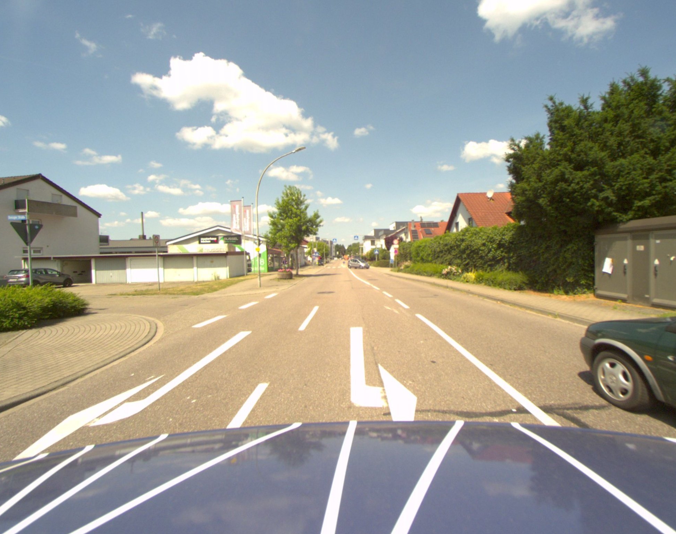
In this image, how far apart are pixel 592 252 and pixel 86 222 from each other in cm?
4511

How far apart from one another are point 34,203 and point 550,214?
40.6 meters

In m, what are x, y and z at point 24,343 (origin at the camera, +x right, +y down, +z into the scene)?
(-6.99, 1.70, 7.46)

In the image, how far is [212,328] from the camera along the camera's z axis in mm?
8270

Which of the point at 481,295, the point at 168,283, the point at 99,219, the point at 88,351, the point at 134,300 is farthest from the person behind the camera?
the point at 99,219

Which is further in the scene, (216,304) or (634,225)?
(216,304)

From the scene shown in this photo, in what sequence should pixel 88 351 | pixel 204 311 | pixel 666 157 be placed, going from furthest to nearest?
pixel 204 311, pixel 666 157, pixel 88 351

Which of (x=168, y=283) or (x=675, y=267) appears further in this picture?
(x=168, y=283)

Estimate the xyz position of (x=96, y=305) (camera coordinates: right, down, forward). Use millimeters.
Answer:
(-10649, 1685, 14605)

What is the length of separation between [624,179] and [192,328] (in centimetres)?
1192

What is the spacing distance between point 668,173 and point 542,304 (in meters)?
4.55

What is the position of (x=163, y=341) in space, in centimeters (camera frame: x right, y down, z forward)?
(-384, 165, 722)

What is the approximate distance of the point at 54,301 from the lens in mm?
9915

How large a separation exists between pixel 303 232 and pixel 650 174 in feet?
80.8

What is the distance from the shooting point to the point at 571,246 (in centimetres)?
992

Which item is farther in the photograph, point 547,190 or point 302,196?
point 302,196

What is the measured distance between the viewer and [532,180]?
985 cm

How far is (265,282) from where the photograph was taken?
2254 centimetres

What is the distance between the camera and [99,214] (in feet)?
124

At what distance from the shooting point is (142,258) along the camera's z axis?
27332mm

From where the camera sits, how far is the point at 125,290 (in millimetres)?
21597

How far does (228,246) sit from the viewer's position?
3355 cm

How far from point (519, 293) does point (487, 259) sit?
3923mm
